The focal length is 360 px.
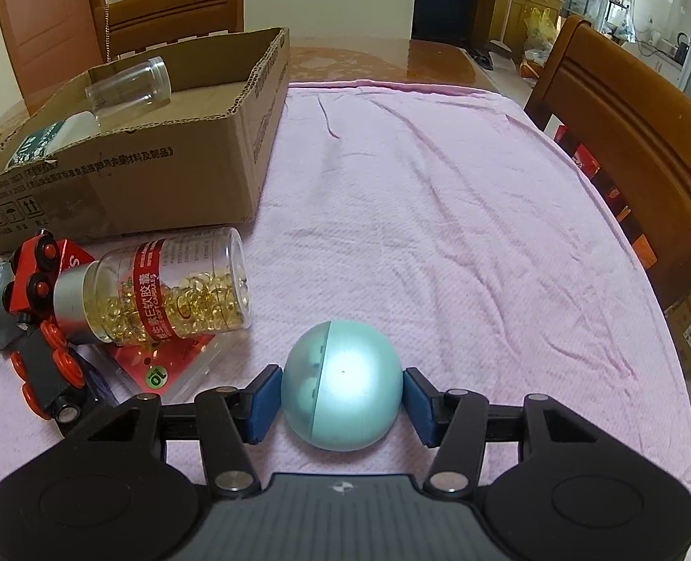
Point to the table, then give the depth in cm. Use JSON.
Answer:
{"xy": [453, 225], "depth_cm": 22.4}

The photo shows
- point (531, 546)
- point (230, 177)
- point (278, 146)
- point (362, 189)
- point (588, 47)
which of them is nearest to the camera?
point (531, 546)

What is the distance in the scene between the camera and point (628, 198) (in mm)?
303

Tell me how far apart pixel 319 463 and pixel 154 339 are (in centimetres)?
8.9

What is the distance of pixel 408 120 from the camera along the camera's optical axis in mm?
310

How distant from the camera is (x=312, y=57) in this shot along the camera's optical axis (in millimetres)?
447

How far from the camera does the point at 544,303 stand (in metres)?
0.189

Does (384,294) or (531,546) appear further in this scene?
(384,294)

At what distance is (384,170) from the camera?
10.29 inches

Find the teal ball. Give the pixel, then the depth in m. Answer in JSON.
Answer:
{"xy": [343, 386], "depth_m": 0.118}

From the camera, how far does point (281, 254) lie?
21.0 cm

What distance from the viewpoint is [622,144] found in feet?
1.011

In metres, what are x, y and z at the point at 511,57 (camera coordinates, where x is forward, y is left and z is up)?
(2.844, -1.639, 2.216)

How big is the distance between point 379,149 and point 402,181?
0.144 ft

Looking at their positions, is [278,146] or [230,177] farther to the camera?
[278,146]

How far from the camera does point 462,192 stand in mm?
245

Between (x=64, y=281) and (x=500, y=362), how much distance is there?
0.701 ft

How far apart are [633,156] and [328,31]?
6.384 ft

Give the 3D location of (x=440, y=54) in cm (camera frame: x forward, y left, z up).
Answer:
(48.9, -15.2, 36.3)
